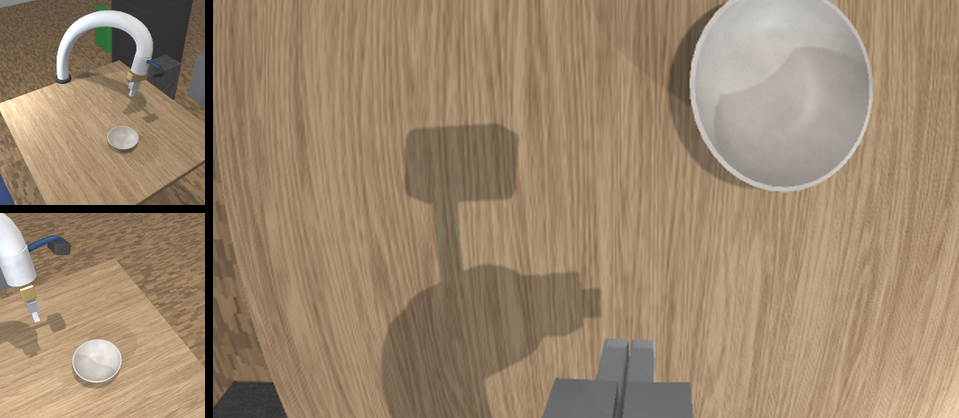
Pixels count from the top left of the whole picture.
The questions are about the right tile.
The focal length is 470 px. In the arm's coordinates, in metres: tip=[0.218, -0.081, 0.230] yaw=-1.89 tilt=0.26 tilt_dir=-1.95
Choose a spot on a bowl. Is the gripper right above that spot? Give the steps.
Bowl: pixel (780, 87)
Spot straight below the gripper: (589, 244)
Offset right in the picture ≈ 0.126 m
Offset up in the picture ≈ 0.103 m
Picture right, in the arm's axes = (cos(yaw), sin(yaw)) = (cos(-1.89), sin(-1.89)) = (-0.314, -0.949)
Picture up, in the arm's axes = (-sin(yaw), cos(yaw)) = (0.949, -0.314)
Move = offset right * picture right + offset up * picture up = 0.126 * (-0.314, -0.949) + 0.103 * (0.949, -0.314) = (0.058, -0.152) m
Goal = tip + move = (0.218, -0.081) + (0.058, -0.152) = (0.276, -0.233) m
Length of the move = sqrt(0.058^2 + (-0.152)^2) = 0.163 m
Lined up (within 0.02 m)? 0.163 >= 0.02, so no
